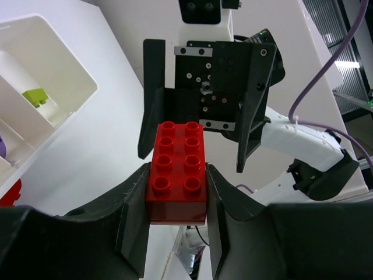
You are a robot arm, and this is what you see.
Question: 0.6 inches of clearance, enough for the red brick at (177, 169)?
Answer: Nope.

Question: From where this photo was taken, how far away is the red brick at (177, 169)? [inches] Round it.
Answer: 5 inches.

